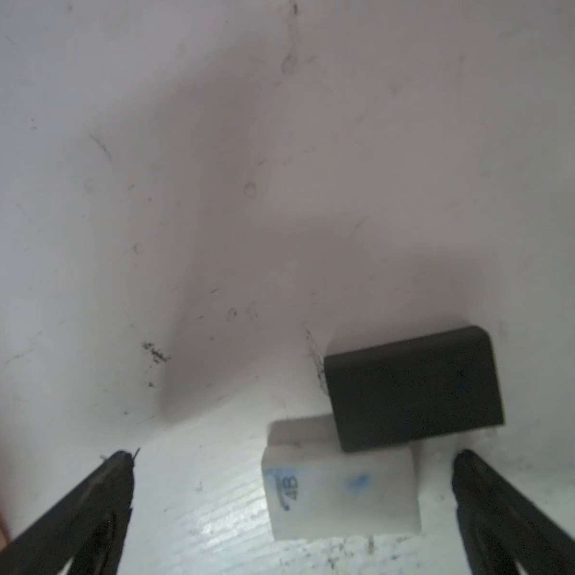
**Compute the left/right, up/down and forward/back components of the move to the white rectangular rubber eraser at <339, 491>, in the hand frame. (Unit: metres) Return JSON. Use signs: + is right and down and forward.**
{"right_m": 0.013, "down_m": 0.005, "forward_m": -0.003}

